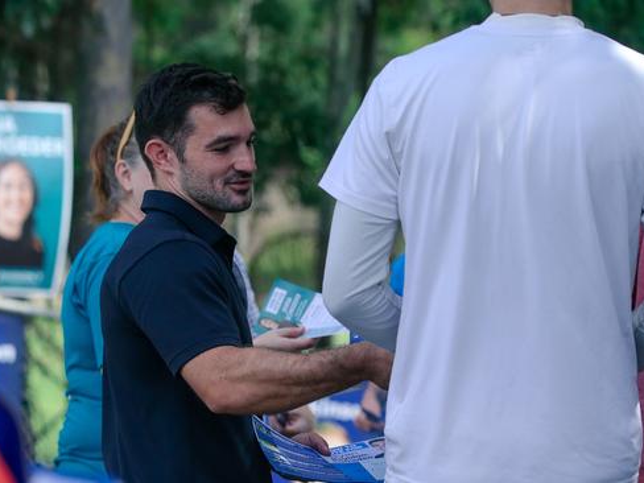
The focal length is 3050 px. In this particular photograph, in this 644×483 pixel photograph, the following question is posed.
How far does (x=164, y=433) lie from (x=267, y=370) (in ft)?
1.29

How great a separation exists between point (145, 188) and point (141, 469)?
2.18 m

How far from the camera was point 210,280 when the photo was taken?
19.7 ft

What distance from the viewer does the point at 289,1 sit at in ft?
103

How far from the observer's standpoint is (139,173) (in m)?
8.36

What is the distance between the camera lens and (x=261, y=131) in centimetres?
2560

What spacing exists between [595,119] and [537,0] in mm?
296

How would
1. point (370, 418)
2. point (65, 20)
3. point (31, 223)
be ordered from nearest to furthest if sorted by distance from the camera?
point (370, 418) → point (31, 223) → point (65, 20)

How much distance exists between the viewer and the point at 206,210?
659 centimetres

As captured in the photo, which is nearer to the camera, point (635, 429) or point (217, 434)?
point (635, 429)

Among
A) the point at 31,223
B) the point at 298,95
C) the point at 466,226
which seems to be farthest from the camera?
the point at 298,95

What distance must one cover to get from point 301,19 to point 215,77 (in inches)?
989

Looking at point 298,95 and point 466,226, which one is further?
point 298,95

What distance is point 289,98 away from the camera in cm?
2575

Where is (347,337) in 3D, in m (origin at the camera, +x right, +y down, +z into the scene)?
(0.07, 0.25, 7.93)

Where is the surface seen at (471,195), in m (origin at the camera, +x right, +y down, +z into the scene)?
(0.25, -0.08, 5.08)

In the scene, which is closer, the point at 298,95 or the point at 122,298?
the point at 122,298

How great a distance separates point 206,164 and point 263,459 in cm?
69

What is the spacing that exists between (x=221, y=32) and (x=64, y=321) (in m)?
24.4

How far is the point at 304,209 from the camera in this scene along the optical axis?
1096 inches

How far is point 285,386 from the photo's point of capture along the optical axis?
19.1 feet

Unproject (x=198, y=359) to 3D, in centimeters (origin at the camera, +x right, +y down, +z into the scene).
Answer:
(-23, 22, 576)

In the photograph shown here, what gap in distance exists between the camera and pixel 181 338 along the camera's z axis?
19.0 ft
